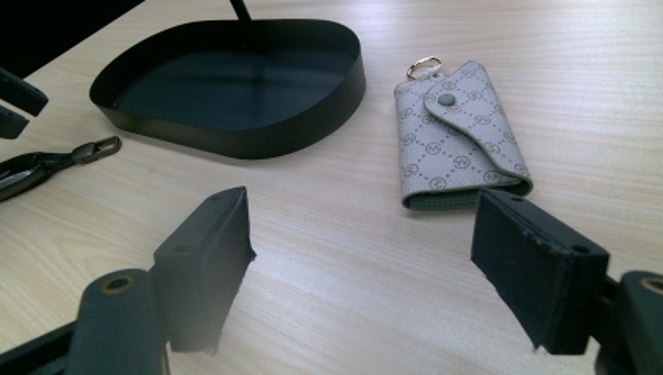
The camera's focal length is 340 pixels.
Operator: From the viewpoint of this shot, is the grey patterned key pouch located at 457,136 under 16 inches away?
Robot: yes
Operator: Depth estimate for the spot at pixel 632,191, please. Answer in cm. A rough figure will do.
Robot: Depth: 17 centimetres.
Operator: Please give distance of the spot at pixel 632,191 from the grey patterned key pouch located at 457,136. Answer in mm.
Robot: I'd say 90 millimetres.
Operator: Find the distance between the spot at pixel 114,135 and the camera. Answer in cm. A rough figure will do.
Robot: Depth: 33 centimetres.
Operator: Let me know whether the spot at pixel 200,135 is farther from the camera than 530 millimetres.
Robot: no
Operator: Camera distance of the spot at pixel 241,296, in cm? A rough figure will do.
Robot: Around 18 centimetres.
